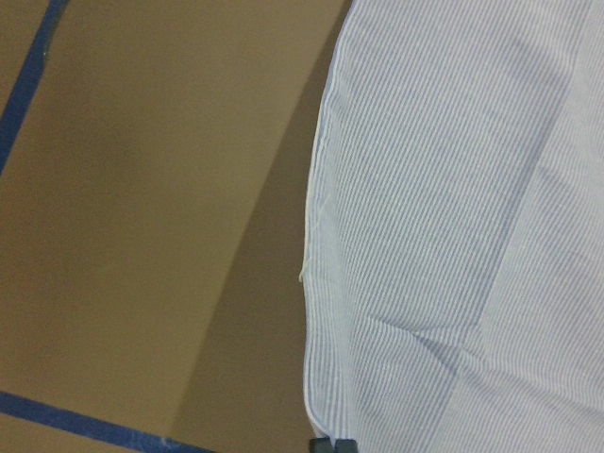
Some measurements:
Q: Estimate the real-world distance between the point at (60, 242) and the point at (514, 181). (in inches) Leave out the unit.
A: 9.5
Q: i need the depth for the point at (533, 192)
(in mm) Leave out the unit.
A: 247
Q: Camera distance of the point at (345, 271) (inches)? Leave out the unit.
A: 9.1
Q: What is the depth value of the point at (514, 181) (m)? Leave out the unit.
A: 0.246
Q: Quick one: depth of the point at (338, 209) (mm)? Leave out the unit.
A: 230
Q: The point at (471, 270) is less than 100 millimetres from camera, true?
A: No.
